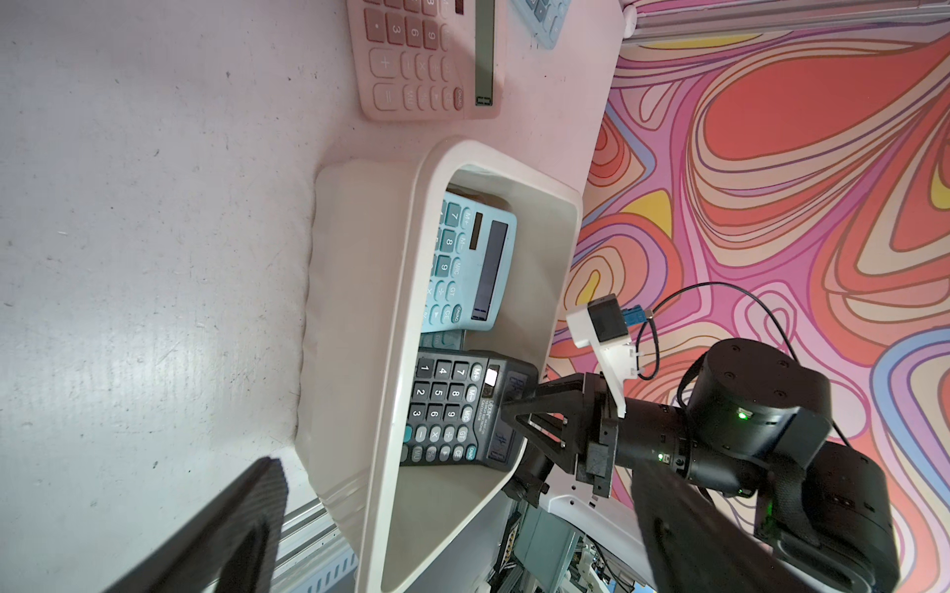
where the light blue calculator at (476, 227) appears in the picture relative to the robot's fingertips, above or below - above
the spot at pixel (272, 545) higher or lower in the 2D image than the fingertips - lower
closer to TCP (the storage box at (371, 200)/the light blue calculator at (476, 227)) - the storage box
